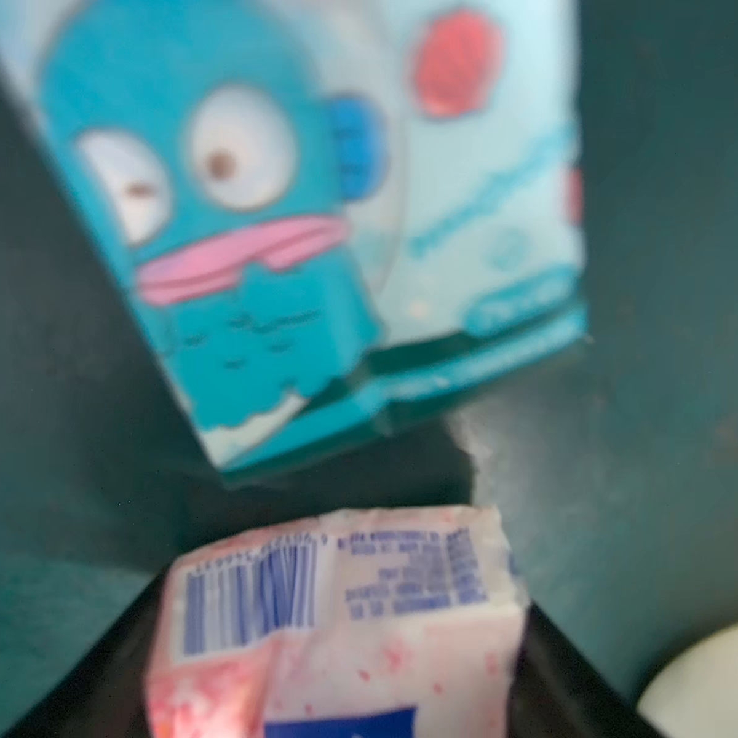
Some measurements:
Estimate how far the pink packet near [342, 623] sits to the left or right of the gripper tips. I need it in m. -> Right by 0.001 metres
